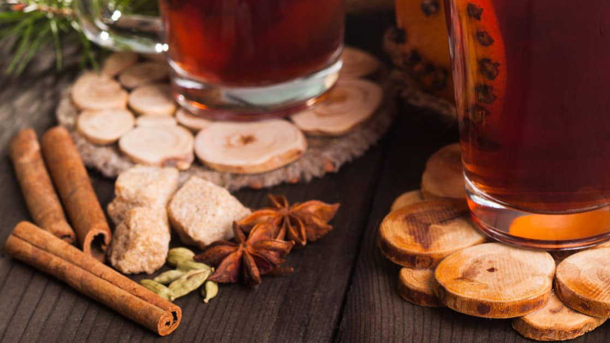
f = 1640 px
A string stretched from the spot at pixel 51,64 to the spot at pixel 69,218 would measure 0.102 meters.
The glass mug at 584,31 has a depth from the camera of 0.490 meters.
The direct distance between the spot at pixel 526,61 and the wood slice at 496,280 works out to 0.068 meters.
